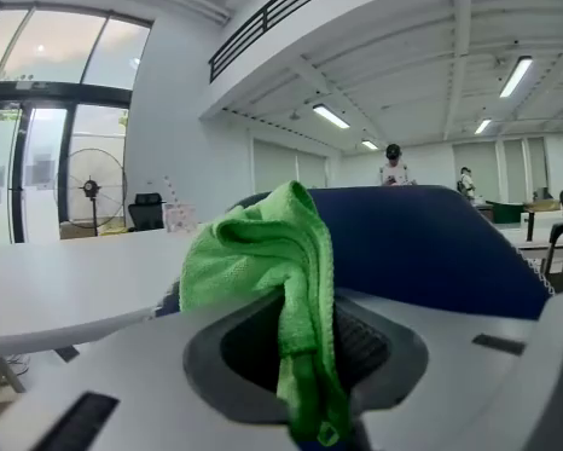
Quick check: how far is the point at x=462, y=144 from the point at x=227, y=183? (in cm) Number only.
658.8

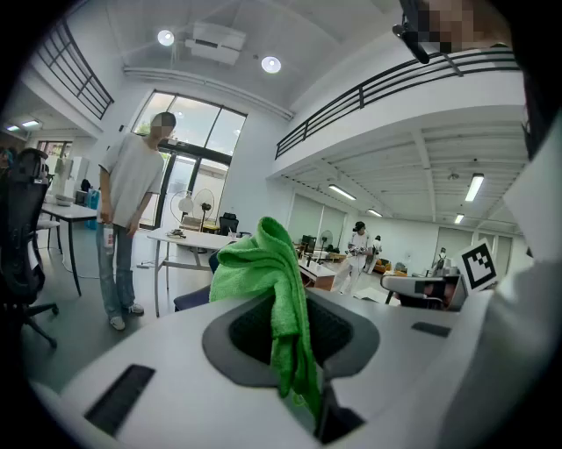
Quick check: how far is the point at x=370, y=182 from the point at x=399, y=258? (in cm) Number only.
385.7

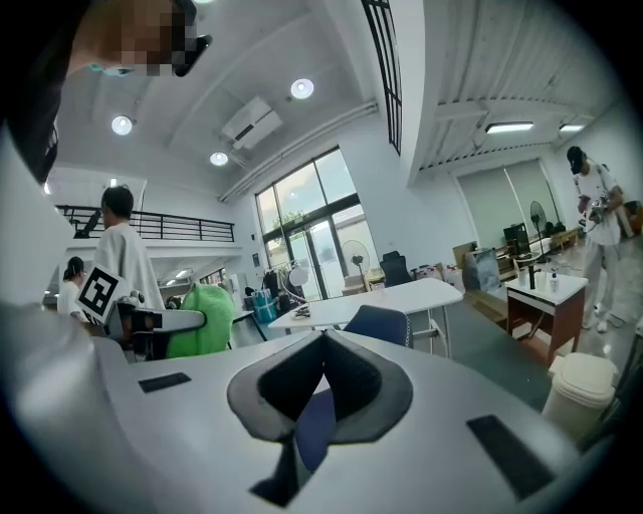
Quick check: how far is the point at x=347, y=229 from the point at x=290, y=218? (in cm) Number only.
186.5

